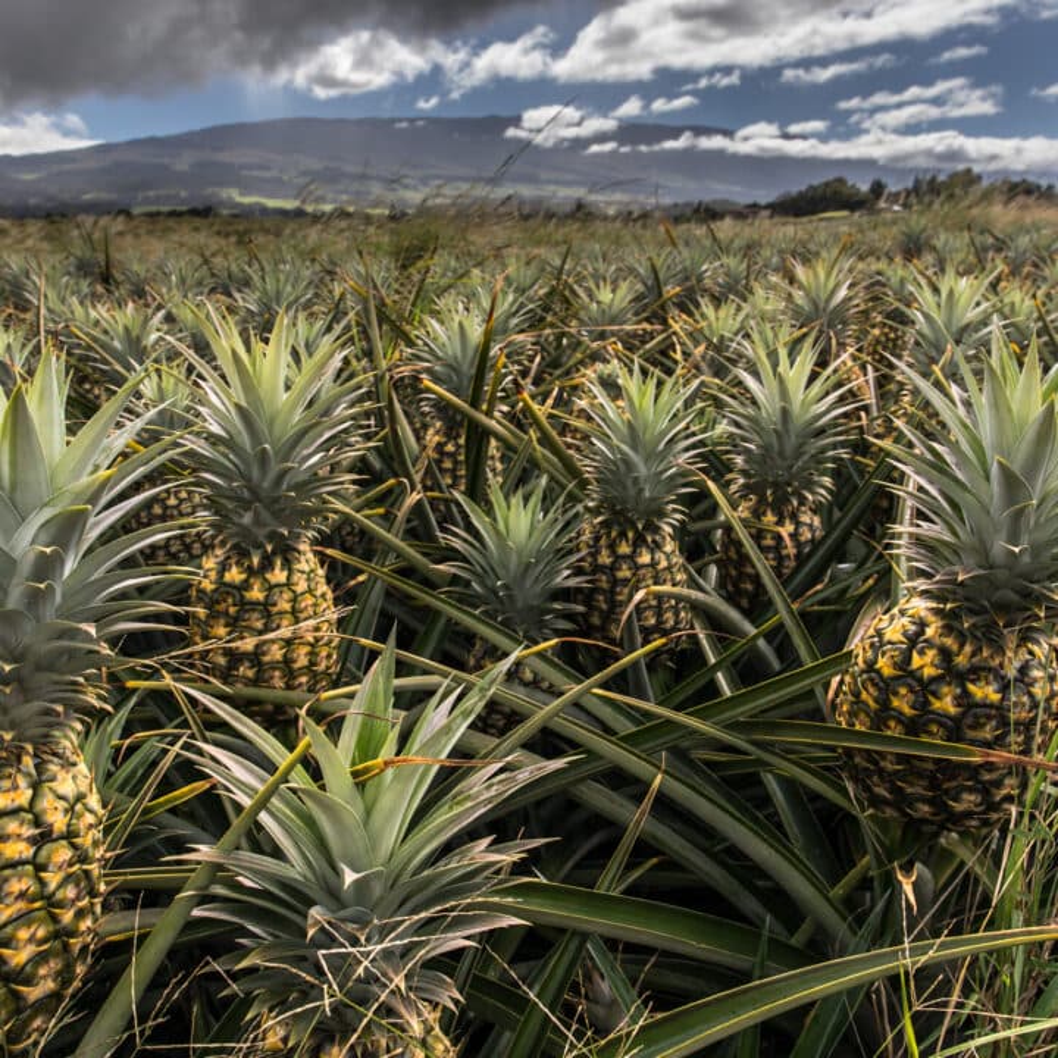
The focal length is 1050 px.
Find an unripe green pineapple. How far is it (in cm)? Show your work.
Position in the image: (779, 459)
Edges: (753, 609), (797, 344)
Size in the image = sqrt((797 - 753)^2 + (609 - 344)^2) = 269 px
Actual size ≈ 29.9 cm
Distance from the camera = focal length * actual size / size in the image = 1050 * 29.9 / 269 = 116.7 cm
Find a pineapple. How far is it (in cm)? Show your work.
Position in the image: (268, 506)
Edges: (265, 685), (279, 315)
Size in the image = sqrt((279 - 265)^2 + (685 - 315)^2) = 370 px
Actual size ≈ 33.1 cm
Distance from the camera = focal length * actual size / size in the image = 1050 * 33.1 / 370 = 93.9 cm
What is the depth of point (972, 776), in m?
0.742
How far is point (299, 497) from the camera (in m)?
0.948
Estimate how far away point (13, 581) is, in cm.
62.3
